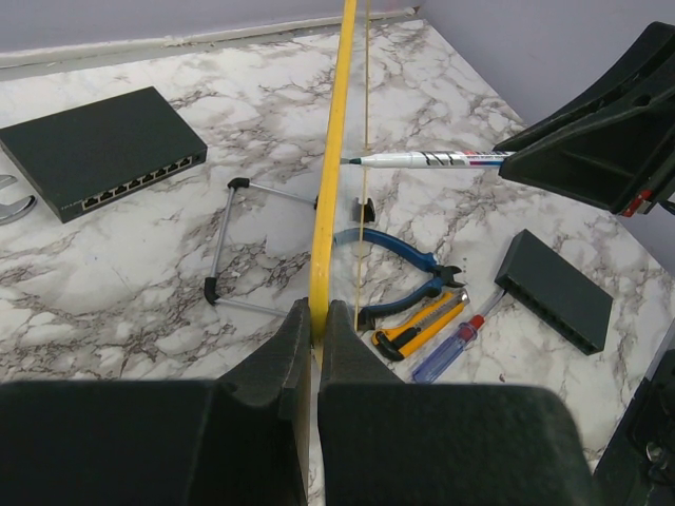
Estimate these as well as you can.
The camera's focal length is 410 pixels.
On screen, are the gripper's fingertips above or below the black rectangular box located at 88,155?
below
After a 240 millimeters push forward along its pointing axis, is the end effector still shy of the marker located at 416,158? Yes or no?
no
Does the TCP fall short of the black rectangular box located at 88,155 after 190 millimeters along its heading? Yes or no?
yes
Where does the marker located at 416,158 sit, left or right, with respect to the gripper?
right
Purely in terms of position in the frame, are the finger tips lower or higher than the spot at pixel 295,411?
higher
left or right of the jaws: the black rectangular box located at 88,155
left
